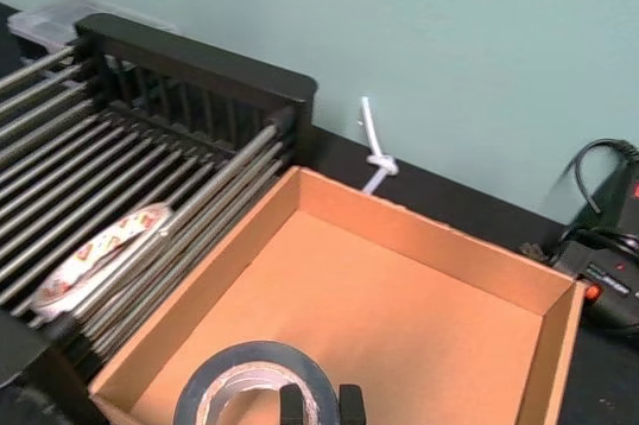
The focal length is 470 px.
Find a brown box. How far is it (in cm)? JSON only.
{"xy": [450, 328], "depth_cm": 29.4}
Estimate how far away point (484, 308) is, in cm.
30.5
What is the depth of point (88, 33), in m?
0.36
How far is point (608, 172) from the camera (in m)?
0.32
